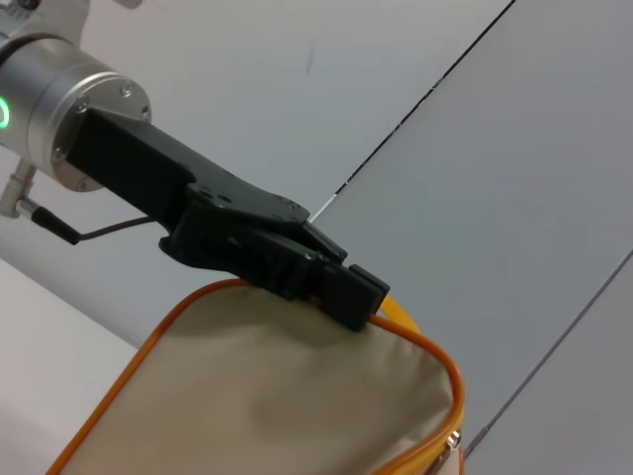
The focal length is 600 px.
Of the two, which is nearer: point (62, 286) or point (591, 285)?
point (591, 285)

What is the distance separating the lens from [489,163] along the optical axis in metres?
0.713

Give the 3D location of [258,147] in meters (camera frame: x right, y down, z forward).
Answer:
(-0.084, -0.118, 0.779)

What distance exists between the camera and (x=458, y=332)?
610 millimetres

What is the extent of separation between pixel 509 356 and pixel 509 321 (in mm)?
37

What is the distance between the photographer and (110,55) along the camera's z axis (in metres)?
0.657

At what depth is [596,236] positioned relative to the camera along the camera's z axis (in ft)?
1.925

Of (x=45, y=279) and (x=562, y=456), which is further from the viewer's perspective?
(x=45, y=279)

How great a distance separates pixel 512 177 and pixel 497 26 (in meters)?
0.283

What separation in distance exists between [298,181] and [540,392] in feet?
1.394

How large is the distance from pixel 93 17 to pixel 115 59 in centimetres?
4.7

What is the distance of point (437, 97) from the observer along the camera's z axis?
0.834 m

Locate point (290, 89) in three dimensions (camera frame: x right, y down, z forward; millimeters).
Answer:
(-42, -192, 771)

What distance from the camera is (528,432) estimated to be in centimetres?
52.2

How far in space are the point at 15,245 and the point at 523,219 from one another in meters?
0.566

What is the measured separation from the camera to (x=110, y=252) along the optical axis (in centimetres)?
73.8

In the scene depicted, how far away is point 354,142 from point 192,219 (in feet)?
2.110

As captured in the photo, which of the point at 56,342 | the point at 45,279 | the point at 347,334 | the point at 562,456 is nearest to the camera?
the point at 347,334

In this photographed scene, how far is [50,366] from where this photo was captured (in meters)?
0.541

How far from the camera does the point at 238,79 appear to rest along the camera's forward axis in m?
0.734

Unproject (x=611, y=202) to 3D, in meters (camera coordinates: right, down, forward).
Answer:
(0.285, -0.036, 0.598)

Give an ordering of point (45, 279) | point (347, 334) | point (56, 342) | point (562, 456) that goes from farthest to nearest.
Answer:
point (45, 279), point (56, 342), point (562, 456), point (347, 334)

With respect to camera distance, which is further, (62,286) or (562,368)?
(62,286)
